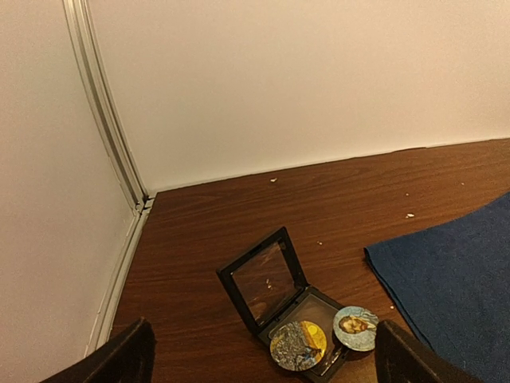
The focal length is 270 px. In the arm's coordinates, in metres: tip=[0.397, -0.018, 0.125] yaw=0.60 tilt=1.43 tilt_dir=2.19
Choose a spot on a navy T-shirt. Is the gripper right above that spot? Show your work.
Navy T-shirt: pixel (454, 279)
Going straight down, the gripper lands: below the picture
Error right in the picture: about 0.177 m
Error up in the picture: about 0.089 m
Picture right, in the arm's axes = (cos(yaw), sin(yaw)) = (cos(0.60), sin(0.60)) = (0.825, 0.565)
Picture up, in the arm's axes = (-sin(yaw), cos(yaw)) = (-0.565, 0.825)
Move = error right * picture right + error up * picture up = 0.177 * (0.825, 0.565) + 0.089 * (-0.565, 0.825) = (0.096, 0.173) m
Goal = tip + move = (0.397, -0.018) + (0.096, 0.173) = (0.493, 0.155) m
Distance to move = sqrt(0.096^2 + 0.173^2) = 0.198 m
Lined up (within 0.02 m)? 0.198 >= 0.02, so no
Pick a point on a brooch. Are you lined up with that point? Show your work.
Brooch: pixel (356, 327)
Going straight down, the gripper lands: below the picture
Error right in the picture: about 0.060 m
Error up in the picture: about 0.054 m
Picture right, in the arm's axes = (cos(yaw), sin(yaw)) = (cos(0.60), sin(0.60)) = (0.825, 0.565)
Picture up, in the arm's axes = (-sin(yaw), cos(yaw)) = (-0.565, 0.825)
Move = error right * picture right + error up * picture up = 0.060 * (0.825, 0.565) + 0.054 * (-0.565, 0.825) = (0.019, 0.078) m
Goal = tip + move = (0.397, -0.018) + (0.019, 0.078) = (0.416, 0.060) m
Distance to move = sqrt(0.019^2 + 0.078^2) = 0.080 m
Lined up (within 0.02 m)? 0.080 >= 0.02, so no
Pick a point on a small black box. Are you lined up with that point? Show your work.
Small black box: pixel (307, 315)
Going straight down, the gripper lands: below the picture
Error right in the picture: about 0.022 m
Error up in the picture: about 0.076 m
Picture right, in the arm's axes = (cos(yaw), sin(yaw)) = (cos(0.60), sin(0.60)) = (0.825, 0.565)
Picture up, in the arm's axes = (-sin(yaw), cos(yaw)) = (-0.565, 0.825)
Move = error right * picture right + error up * picture up = 0.022 * (0.825, 0.565) + 0.076 * (-0.565, 0.825) = (-0.025, 0.075) m
Goal = tip + move = (0.397, -0.018) + (-0.025, 0.075) = (0.372, 0.057) m
Distance to move = sqrt((-0.025)^2 + 0.075^2) = 0.079 m
Lined up (within 0.02 m)? 0.079 >= 0.02, so no
